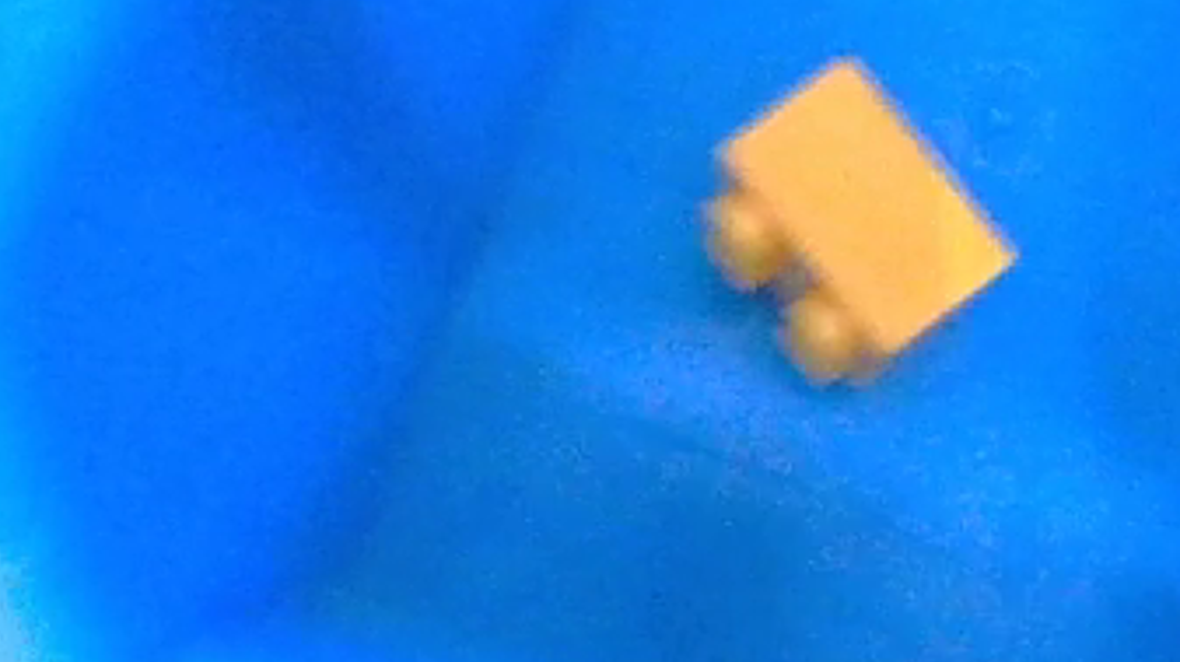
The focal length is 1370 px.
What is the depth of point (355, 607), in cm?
18.1
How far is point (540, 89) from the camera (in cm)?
19.2
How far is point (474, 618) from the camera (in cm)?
18.1
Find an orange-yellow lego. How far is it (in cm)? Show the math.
Position in the image: (838, 208)
Endpoints: (756, 123), (923, 330)
Size in pixels = sqrt((923 - 756)**2 + (330 - 123)**2) = 266 px
Real size ~ 3.1 cm
Distance from the camera = focal length * real size / size in pixels = 1370 * 3.1 / 266 = 16.0 cm
